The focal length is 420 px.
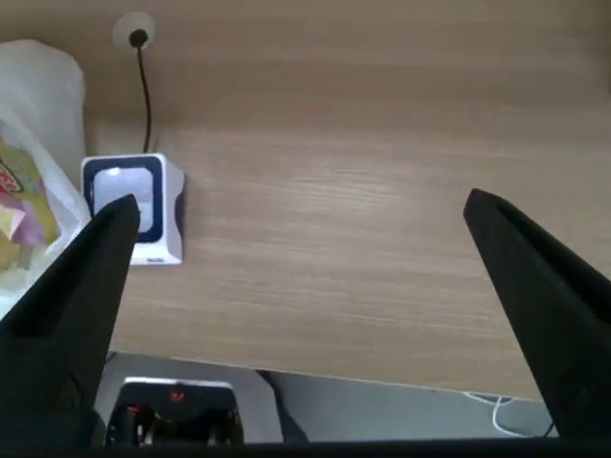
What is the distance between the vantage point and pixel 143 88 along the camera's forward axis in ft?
1.66

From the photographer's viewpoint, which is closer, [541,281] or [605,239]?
[541,281]

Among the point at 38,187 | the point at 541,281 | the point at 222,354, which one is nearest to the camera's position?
the point at 541,281

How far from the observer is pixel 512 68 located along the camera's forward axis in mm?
514

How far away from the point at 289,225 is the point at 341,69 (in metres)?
0.21

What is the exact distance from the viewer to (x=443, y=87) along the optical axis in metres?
0.51

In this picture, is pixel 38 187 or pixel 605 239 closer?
pixel 38 187

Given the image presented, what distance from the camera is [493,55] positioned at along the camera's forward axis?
51.7 cm

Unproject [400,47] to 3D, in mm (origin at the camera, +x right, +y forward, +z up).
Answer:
(114, 519, 223)

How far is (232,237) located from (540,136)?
37.4 centimetres

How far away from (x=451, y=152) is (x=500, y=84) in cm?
10.4

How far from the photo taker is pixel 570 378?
0.08 meters

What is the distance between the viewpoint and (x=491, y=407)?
49.02 inches

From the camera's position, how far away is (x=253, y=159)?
49.1 centimetres

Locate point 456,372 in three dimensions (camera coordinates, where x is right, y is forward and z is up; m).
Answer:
(0.157, 0.453, -0.151)

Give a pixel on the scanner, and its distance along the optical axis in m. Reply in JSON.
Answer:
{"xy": [120, 182], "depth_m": 0.416}

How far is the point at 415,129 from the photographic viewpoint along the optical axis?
0.50 metres

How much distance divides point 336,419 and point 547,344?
125.4cm
